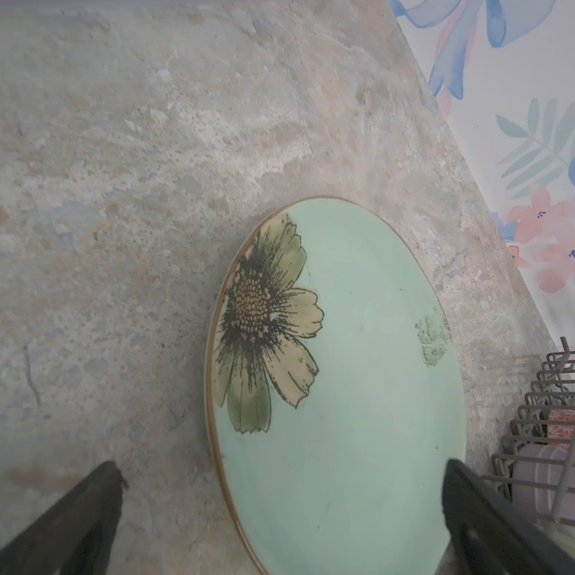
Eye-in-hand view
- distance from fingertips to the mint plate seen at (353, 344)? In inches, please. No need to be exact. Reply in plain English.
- 5 inches away.
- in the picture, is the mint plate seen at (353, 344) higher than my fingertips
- Yes.
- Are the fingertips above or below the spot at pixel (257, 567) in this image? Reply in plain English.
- In the image, the fingertips are above the spot at pixel (257, 567).
